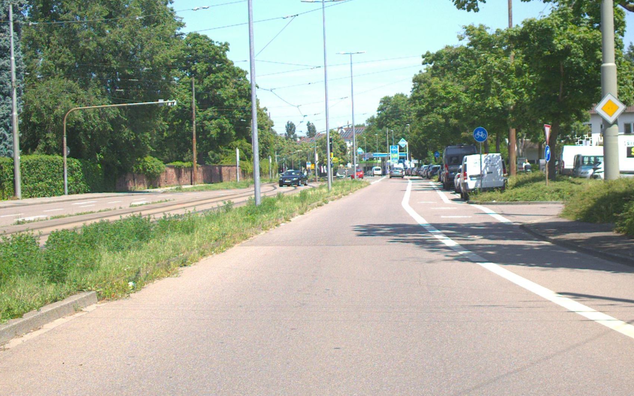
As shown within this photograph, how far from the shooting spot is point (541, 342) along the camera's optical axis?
11.1m

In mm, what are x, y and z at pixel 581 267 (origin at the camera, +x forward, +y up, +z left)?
(18494, -991, -3797)

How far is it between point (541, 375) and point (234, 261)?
10.7 meters

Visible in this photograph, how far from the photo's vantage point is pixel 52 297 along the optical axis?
44.3 ft

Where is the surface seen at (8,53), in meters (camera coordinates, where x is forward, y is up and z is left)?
(75.62, 8.42, 18.14)

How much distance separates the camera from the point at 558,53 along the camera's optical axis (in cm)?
4868

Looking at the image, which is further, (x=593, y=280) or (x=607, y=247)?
(x=607, y=247)

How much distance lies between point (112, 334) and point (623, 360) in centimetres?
449

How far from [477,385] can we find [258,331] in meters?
3.25

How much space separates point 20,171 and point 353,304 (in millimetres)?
57934

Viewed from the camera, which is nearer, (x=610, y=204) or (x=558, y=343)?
(x=558, y=343)

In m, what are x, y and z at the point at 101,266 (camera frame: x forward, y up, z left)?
(16.12, -0.85, 2.69)

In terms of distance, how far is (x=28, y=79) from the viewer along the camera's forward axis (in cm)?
7018

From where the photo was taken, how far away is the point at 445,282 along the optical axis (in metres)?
16.3

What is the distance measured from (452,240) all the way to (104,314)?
12.3 metres

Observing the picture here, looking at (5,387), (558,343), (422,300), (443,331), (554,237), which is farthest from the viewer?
(554,237)

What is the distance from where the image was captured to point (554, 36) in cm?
4742

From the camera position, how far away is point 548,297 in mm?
14315

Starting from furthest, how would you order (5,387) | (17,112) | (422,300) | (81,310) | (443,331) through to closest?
(17,112)
(422,300)
(81,310)
(443,331)
(5,387)

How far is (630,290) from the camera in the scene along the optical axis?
15.2 m

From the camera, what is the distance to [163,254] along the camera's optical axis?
1883 centimetres

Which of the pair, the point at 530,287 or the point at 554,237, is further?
the point at 554,237

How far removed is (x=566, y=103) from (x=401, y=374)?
4131cm
